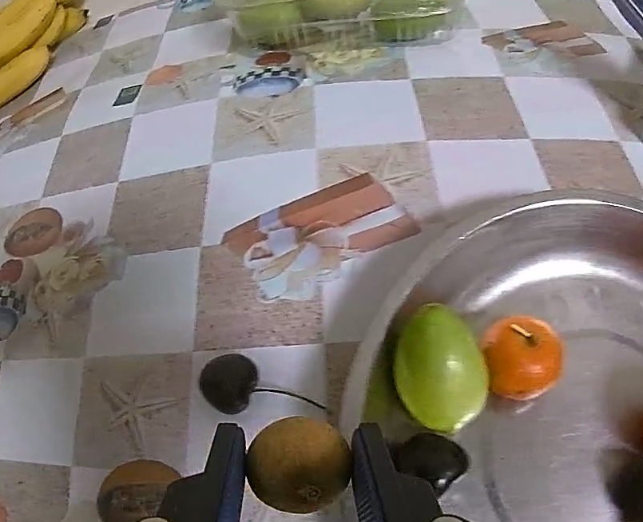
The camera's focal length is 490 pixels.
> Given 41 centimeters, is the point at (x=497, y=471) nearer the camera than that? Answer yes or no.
yes
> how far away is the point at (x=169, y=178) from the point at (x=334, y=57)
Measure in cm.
14.7 centimeters
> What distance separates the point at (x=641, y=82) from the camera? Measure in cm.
29.8 centimeters
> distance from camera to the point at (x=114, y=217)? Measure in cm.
29.0 centimeters
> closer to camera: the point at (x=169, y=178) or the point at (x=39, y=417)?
the point at (x=39, y=417)
